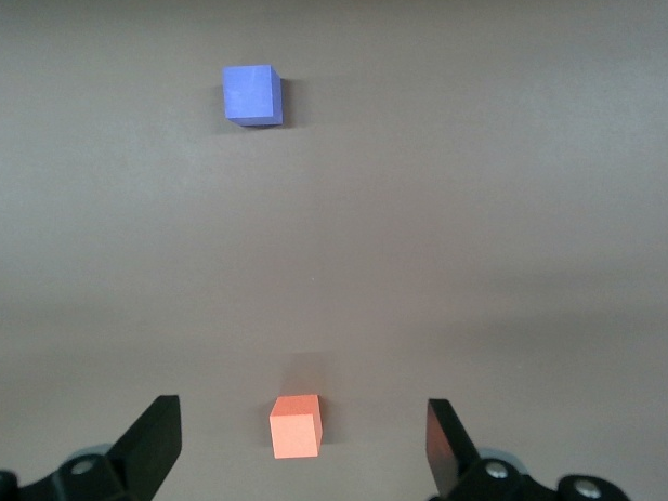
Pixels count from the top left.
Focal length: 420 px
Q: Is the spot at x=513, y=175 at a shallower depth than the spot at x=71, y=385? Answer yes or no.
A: Yes
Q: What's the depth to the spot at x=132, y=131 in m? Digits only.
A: 0.581
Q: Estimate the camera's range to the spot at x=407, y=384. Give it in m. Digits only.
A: 0.610
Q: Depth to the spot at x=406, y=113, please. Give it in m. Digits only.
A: 0.554
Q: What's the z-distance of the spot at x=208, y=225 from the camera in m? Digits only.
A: 0.594
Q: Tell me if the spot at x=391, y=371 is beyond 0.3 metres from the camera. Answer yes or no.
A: Yes
